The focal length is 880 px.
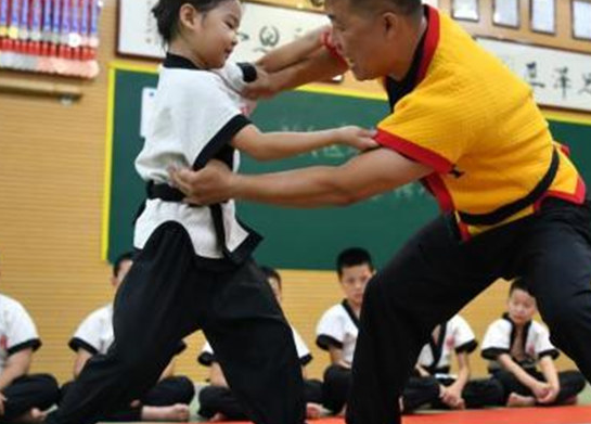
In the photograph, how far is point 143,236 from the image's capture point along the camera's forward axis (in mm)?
2247

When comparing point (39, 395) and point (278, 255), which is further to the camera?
point (278, 255)

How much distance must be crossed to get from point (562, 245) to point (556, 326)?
217 millimetres

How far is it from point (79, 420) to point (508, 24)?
5753 millimetres

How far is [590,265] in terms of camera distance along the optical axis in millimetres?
2101

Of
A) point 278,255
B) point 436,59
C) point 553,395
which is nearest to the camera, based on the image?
point 436,59

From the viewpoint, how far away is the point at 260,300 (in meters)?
2.31

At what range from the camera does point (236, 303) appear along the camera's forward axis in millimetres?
2280

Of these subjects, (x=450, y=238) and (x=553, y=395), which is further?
(x=553, y=395)

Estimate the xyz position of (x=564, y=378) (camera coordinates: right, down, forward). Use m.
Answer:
(1.62, 1.01, 5.25)

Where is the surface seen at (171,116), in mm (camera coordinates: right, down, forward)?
(-307, -238, 2216)

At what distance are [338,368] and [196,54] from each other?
2581 mm

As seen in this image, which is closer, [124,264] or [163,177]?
[163,177]

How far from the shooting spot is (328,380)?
4.55m

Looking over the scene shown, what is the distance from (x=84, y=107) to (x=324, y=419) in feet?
8.83

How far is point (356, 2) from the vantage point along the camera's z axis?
2052 mm

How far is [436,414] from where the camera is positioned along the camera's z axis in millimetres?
4573

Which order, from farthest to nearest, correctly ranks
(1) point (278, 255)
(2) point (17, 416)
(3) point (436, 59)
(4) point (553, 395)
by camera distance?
(1) point (278, 255)
(4) point (553, 395)
(2) point (17, 416)
(3) point (436, 59)

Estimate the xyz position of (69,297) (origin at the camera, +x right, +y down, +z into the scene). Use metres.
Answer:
(-1.42, 0.54, 5.62)

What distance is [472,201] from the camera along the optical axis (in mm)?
2200

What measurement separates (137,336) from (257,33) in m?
4.40

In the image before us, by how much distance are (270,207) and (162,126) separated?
377 centimetres

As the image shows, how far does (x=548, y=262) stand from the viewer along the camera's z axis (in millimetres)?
2092
